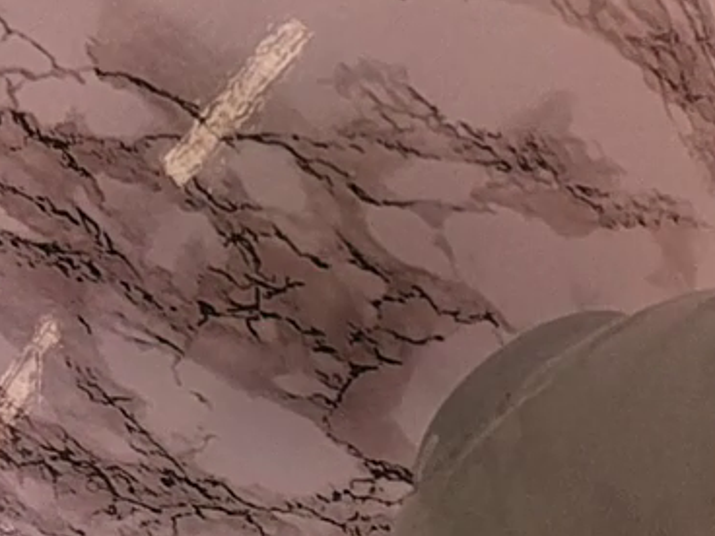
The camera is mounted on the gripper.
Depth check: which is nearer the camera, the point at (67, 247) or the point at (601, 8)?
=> The point at (67, 247)
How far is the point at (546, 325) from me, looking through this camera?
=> Roughly 17.8cm
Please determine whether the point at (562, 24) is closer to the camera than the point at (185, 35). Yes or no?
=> No
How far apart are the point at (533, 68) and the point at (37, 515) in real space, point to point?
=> Roughly 17.9cm
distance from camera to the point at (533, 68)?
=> Roughly 18.0cm
